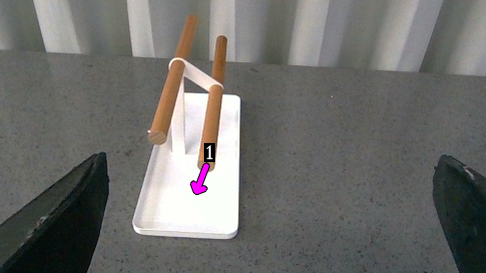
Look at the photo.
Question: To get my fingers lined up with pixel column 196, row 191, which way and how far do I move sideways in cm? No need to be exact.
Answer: Roughly 5cm left for pixel column 196, row 191.

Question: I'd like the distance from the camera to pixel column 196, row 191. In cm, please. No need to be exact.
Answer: Maybe 45cm.

